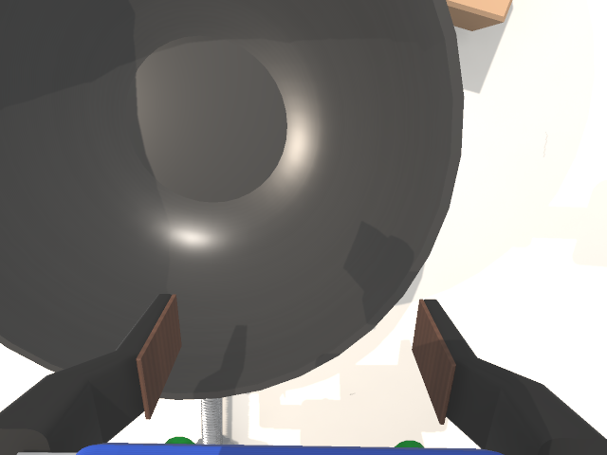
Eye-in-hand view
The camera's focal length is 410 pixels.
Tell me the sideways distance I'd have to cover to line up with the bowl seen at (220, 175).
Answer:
left 3.8 cm
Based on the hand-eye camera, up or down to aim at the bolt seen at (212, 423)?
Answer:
down
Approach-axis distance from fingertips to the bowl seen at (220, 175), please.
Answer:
9.5 cm
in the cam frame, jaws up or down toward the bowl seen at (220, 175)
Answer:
up
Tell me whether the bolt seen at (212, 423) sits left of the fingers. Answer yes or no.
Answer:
yes
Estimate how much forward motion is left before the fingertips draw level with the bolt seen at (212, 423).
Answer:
7.6 cm
